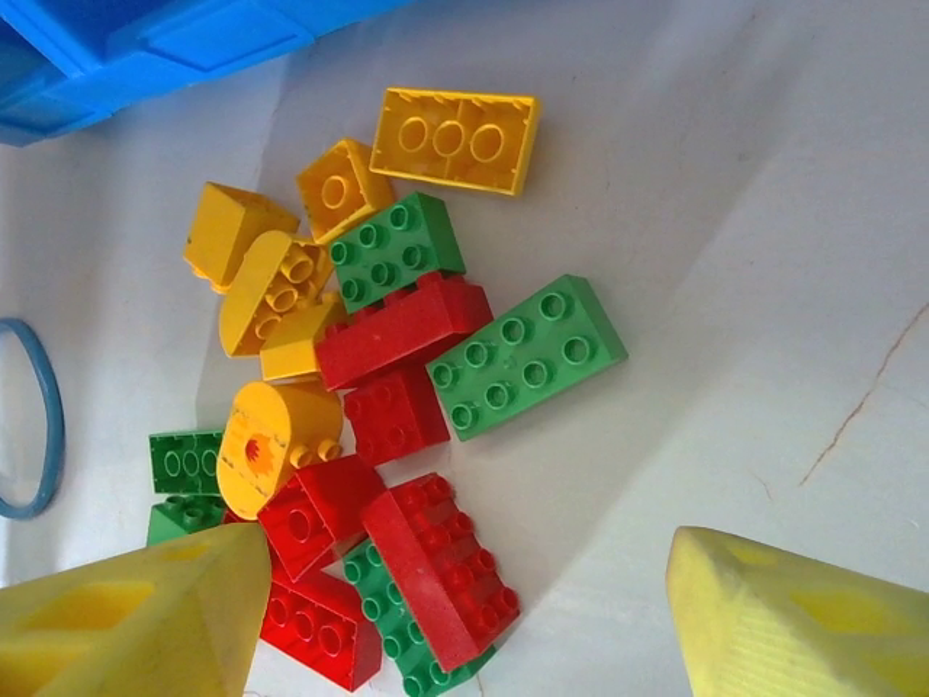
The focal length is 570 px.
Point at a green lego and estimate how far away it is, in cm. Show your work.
Position in the image: (185, 453)
Endpoints: (186, 431), (186, 492)
Size in the image = 492 - 431 = 61 px
Real size ≈ 3.2 cm
Distance from the camera = focal length × real size / size in the image = 570 × 3.2 / 61 = 29.9 cm
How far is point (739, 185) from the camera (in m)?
0.17
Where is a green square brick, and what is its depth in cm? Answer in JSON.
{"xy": [179, 516], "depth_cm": 28.4}
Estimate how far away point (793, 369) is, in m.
0.17
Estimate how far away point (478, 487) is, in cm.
22.3
